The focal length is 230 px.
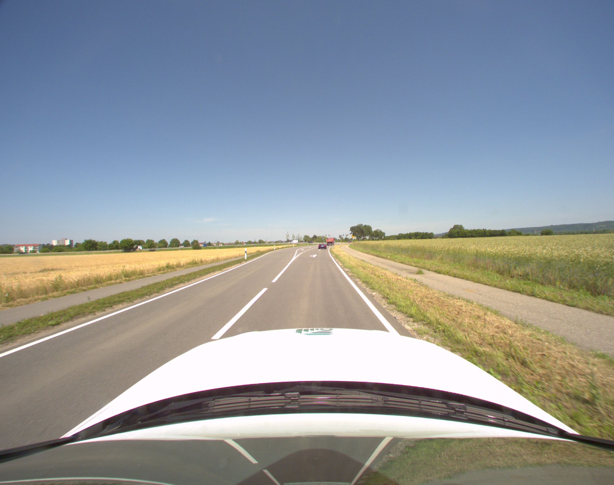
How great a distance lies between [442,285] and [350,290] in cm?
402

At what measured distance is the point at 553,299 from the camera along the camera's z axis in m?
6.52

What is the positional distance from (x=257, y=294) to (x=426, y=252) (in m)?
15.8

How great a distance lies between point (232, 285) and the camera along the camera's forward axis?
26.4 ft

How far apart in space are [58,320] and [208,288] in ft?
11.8

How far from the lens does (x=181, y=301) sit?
6.02 metres

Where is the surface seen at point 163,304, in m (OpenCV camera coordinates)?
(-3.68, 1.56, 5.71)

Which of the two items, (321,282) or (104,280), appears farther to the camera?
(104,280)

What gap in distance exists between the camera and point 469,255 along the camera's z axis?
12979 mm

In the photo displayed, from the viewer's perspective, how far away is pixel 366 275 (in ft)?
32.5

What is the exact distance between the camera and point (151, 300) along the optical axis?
247 inches

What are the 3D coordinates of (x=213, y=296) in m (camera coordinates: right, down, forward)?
(-2.79, 1.55, 6.51)

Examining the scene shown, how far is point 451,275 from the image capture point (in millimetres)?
11239

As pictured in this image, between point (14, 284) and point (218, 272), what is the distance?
824cm

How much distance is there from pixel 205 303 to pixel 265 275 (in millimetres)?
4596

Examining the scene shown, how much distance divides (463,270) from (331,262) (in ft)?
27.3

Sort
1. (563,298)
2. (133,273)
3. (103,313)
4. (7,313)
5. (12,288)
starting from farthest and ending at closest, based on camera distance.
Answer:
(133,273) > (12,288) > (7,313) > (563,298) > (103,313)

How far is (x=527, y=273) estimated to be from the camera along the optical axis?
30.7ft

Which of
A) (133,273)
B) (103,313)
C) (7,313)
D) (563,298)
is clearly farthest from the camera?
(133,273)

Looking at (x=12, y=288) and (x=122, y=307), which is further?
(x=12, y=288)

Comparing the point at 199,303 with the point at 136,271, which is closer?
the point at 199,303

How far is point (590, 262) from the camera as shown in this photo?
7.45 meters

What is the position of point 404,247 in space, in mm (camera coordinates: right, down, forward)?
(9231, 626, 22758)
